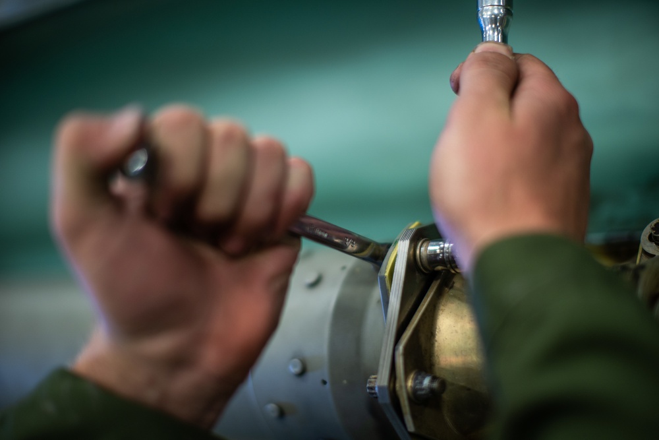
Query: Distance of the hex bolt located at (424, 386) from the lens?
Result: about 40.1 cm
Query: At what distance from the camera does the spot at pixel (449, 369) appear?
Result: about 42.5 cm
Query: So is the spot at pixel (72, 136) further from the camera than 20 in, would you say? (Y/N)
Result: N
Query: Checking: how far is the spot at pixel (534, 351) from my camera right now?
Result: about 28.6 cm
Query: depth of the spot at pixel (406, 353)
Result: about 40.7 cm
